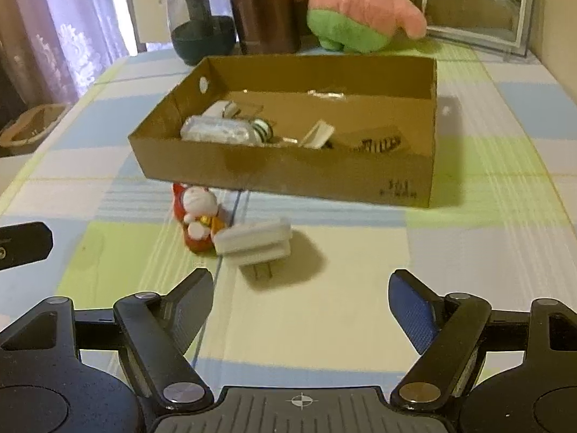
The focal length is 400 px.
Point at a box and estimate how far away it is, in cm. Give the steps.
Location: (378, 95)
Opposite edges: (153, 110), (434, 133)
Span in the image = √((434 − 153)² + (133 − 110)²) = 282 px
Physical span ≈ 35.1 cm
Depth = focal length × physical span / span in the image = 400 × 35.1 / 282 = 49.8 cm
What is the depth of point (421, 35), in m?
0.609
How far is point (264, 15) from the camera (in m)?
0.638
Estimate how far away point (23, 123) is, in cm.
176.7
